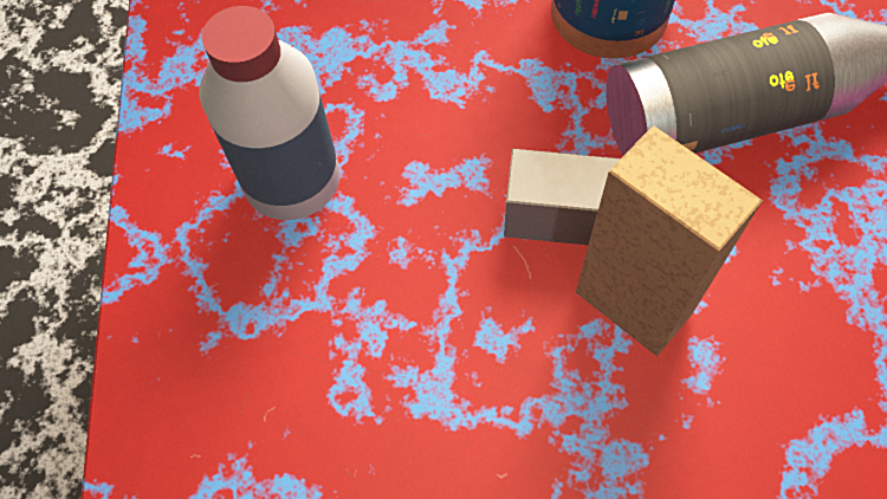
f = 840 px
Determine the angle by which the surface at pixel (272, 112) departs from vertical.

30 degrees

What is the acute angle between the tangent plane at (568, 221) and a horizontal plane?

90 degrees

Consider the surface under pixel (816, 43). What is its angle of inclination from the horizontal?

5 degrees

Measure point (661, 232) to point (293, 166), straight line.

17.7 cm

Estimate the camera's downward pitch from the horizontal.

63 degrees

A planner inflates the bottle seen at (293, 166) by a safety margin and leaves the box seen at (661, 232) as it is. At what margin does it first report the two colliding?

13.7 cm

